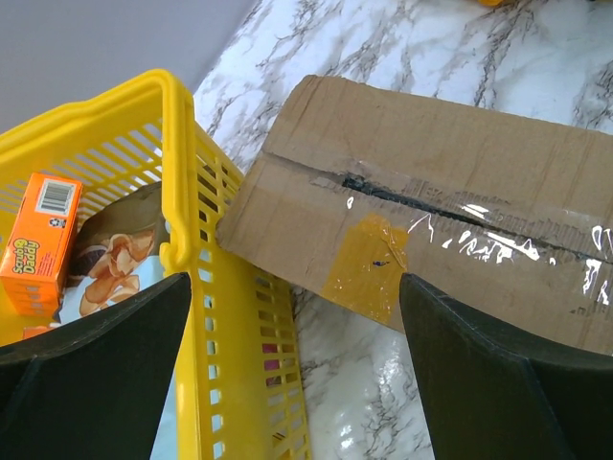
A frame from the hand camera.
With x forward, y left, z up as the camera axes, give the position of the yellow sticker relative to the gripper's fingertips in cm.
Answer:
(9.0, -4.5, -0.1)
